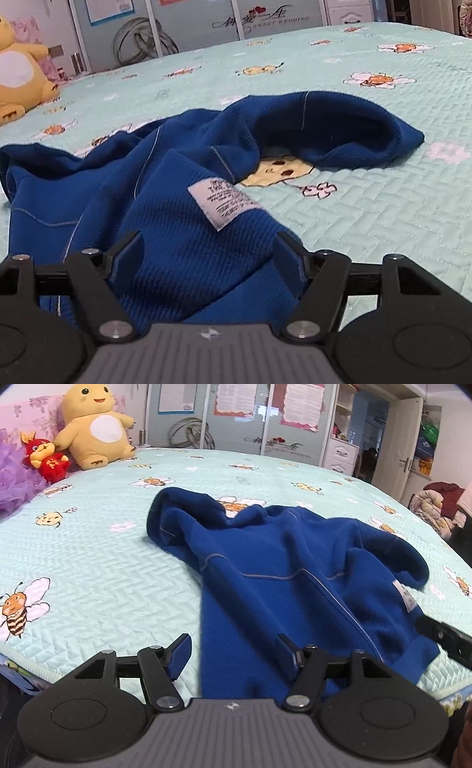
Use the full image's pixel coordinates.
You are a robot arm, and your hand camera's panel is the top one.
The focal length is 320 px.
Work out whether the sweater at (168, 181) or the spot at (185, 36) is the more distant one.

the spot at (185, 36)

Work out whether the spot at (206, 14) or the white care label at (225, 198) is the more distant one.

the spot at (206, 14)

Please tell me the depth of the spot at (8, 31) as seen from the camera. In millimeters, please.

1050 millimeters

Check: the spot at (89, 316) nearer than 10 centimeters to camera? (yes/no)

yes

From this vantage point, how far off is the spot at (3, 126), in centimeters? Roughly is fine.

101 centimeters

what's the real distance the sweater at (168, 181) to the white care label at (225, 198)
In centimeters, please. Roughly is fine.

5 centimeters

